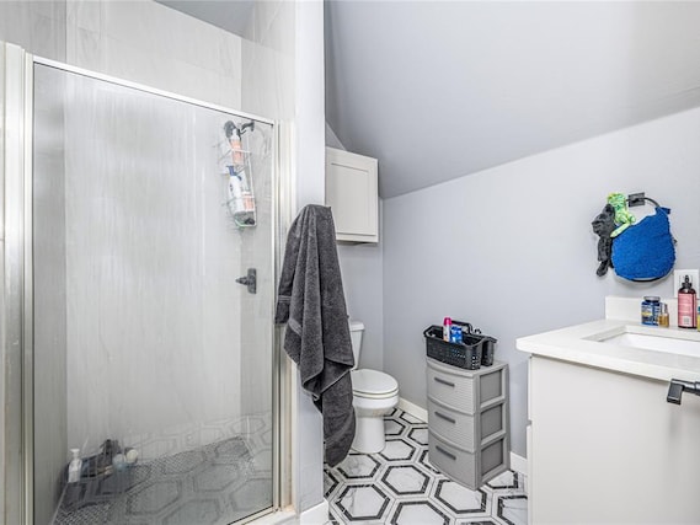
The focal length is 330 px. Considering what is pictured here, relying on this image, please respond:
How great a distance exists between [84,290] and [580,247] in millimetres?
2037

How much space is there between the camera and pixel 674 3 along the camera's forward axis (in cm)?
107

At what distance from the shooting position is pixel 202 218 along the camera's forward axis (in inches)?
52.7

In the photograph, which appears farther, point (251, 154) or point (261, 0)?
point (261, 0)

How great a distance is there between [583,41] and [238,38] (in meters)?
1.56

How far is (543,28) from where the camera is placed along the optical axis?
1294mm

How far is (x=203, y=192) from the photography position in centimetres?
134

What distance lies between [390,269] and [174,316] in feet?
5.61

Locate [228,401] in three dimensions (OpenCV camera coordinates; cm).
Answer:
(-51, 59, 140)

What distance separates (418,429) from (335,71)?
7.95ft

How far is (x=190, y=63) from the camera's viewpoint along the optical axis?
5.24 feet

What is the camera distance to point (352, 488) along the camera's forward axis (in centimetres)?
167

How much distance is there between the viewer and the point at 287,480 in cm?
145

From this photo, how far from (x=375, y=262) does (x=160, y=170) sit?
5.73 feet

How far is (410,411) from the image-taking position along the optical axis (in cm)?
248

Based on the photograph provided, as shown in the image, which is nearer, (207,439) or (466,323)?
(207,439)

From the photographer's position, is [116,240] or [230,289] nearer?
[116,240]

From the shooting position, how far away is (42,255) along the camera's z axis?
105 centimetres

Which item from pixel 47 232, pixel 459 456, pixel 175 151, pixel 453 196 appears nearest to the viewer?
pixel 47 232

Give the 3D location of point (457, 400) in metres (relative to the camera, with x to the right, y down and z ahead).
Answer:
(0.55, 0.71, 1.71)

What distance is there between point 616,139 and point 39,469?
95.5 inches

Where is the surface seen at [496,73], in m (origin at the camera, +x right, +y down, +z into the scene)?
(0.67, -0.86, 1.51)

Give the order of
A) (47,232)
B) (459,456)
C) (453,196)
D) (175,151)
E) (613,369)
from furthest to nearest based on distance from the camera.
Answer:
(453,196)
(459,456)
(175,151)
(47,232)
(613,369)
